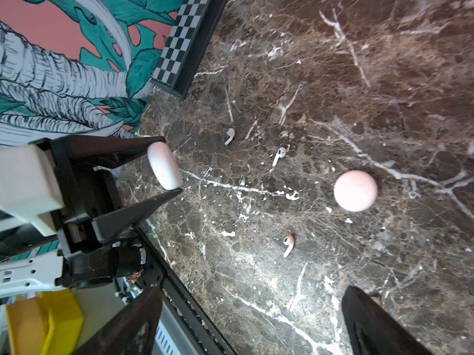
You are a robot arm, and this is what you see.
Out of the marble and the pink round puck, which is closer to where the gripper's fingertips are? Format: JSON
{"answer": "pink round puck"}

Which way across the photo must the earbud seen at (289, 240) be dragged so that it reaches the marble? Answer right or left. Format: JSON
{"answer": "right"}

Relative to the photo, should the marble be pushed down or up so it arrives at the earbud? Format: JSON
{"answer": "down"}

